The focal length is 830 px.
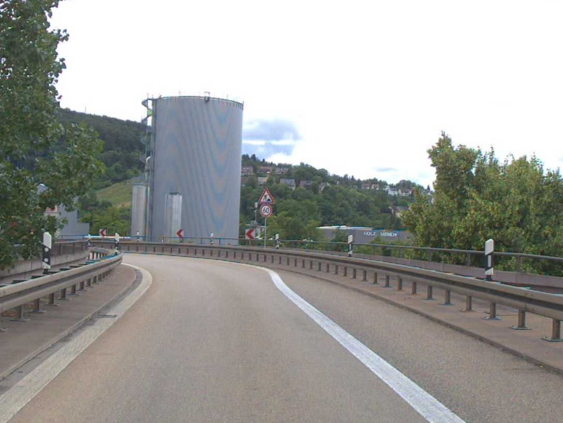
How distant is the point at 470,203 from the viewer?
29.3m

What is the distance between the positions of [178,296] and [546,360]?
1112 centimetres

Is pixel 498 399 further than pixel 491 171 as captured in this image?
No

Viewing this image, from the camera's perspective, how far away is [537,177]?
101 ft

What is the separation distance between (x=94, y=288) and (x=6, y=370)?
39.5ft

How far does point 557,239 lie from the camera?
94.6 feet

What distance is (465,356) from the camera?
10582 mm

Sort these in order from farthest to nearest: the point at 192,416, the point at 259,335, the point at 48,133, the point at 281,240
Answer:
the point at 281,240 > the point at 48,133 > the point at 259,335 > the point at 192,416

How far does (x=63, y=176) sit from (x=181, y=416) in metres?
8.57

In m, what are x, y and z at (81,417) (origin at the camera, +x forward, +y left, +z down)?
(6.74, 1.64, 1.61)

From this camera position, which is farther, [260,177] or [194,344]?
[260,177]

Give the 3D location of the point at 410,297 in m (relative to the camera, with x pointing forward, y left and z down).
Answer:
(18.90, -2.90, 1.85)

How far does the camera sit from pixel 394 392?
8141mm

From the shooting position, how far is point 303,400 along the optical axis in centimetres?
771

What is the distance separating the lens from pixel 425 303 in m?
17.4

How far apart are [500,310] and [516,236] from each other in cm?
1241

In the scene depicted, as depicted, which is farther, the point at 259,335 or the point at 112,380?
the point at 259,335

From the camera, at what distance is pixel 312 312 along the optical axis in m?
16.0

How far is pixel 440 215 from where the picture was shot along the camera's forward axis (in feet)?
102

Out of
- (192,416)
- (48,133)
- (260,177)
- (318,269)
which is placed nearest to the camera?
(192,416)

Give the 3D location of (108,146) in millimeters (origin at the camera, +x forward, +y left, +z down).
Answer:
(14652, 3064, -1104)

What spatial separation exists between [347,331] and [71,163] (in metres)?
5.52

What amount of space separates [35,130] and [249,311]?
524cm
